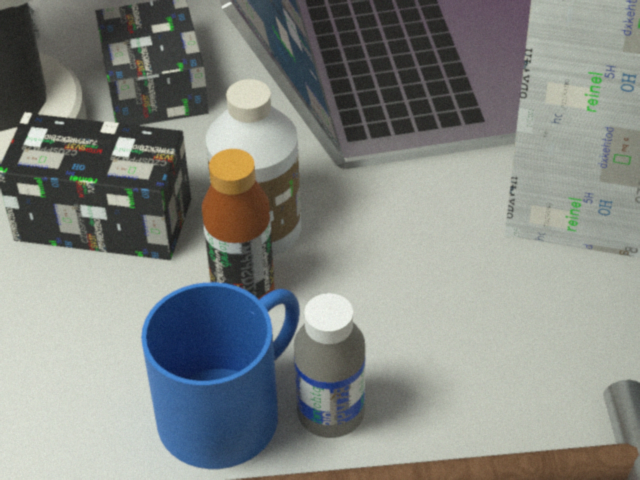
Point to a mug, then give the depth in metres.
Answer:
[209,350], 0.971 metres

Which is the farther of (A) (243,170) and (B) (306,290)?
(B) (306,290)

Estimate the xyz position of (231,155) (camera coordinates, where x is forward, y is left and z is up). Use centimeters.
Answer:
(95.0, 5.9, 5.6)

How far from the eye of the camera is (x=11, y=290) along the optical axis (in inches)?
41.10

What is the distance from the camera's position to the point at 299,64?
1.111 metres

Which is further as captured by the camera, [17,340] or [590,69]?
[17,340]

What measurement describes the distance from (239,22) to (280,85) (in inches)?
2.68

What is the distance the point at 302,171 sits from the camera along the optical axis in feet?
3.675

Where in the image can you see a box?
(152, 62)

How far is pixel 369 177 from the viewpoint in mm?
1114

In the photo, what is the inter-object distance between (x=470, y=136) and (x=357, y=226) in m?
0.123

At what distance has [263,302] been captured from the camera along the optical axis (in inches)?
36.48

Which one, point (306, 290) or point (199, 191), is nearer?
point (306, 290)

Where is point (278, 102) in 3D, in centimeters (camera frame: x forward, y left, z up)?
(117.4, 3.4, 11.2)

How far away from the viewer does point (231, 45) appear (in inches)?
48.17

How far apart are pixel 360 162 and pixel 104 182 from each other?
0.694 feet

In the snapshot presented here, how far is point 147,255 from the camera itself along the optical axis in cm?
106.0

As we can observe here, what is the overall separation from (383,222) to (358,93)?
0.433 feet

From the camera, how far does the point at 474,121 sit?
3.726ft
